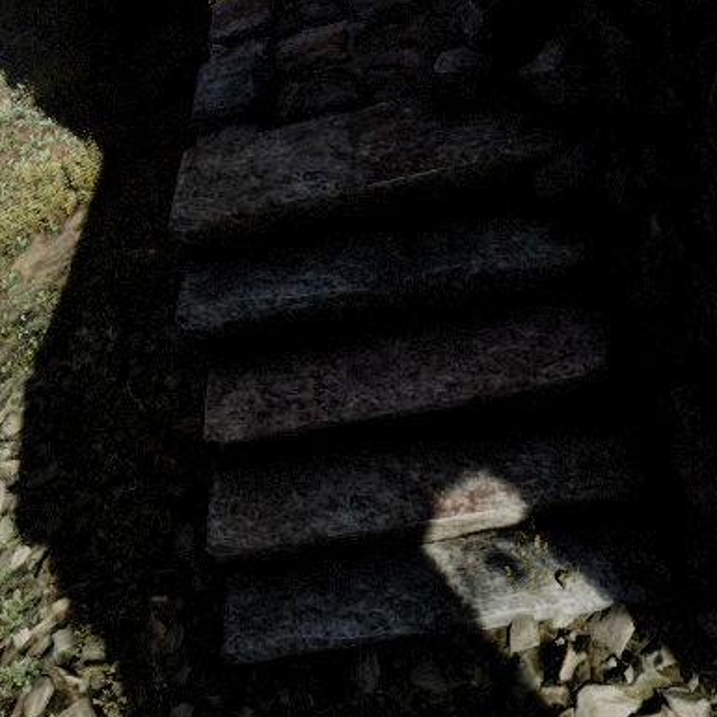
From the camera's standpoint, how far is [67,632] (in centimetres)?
352

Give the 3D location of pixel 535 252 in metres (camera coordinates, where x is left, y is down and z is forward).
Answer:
(-0.95, -0.54, 3.30)

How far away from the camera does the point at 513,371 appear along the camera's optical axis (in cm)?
318

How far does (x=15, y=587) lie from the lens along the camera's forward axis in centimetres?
388

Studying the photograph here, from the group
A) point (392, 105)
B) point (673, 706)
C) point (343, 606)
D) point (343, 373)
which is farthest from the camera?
point (392, 105)

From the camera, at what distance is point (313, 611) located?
312 centimetres

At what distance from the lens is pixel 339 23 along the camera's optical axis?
5174mm

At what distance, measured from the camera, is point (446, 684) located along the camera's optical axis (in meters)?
2.81

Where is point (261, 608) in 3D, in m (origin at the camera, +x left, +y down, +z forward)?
(0.54, 1.42, 3.19)

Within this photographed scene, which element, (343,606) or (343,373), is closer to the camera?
(343,606)

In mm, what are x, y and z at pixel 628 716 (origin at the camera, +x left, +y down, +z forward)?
(-1263, 1671, 2567)

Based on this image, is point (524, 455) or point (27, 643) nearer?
point (524, 455)

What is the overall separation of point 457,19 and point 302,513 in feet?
10.9

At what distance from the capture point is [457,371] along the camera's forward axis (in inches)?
128

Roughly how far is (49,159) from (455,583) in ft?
22.6

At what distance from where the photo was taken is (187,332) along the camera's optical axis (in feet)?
11.5

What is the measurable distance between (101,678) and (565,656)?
2642 mm

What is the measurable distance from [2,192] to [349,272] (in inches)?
224

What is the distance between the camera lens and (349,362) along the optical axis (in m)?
3.46

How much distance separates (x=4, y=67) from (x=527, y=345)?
30.4ft

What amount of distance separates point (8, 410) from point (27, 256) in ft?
6.75

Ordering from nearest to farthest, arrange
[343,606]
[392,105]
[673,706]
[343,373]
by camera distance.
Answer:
[673,706] → [343,606] → [343,373] → [392,105]
